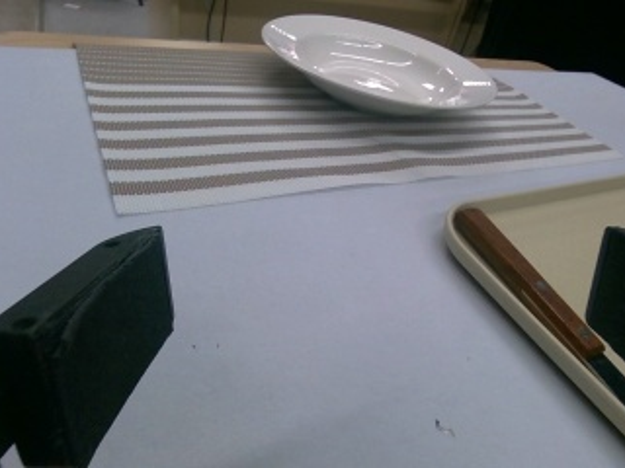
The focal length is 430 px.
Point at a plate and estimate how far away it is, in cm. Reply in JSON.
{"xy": [377, 67], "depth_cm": 42.7}
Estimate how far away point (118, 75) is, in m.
0.313
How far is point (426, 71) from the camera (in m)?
0.424
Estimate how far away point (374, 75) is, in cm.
41.5
